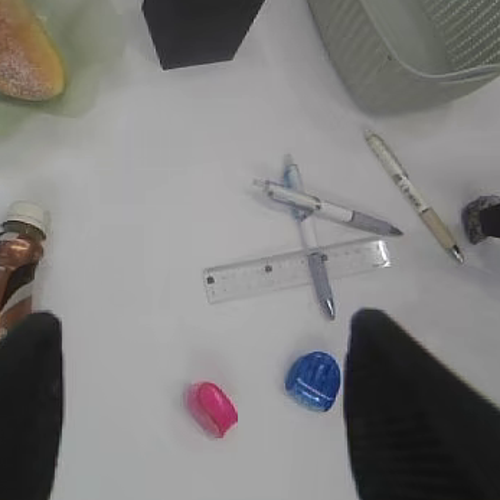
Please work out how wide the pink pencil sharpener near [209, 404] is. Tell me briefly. About 0.039 meters.
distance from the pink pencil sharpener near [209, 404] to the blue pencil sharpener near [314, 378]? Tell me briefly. Close to 0.093 meters.
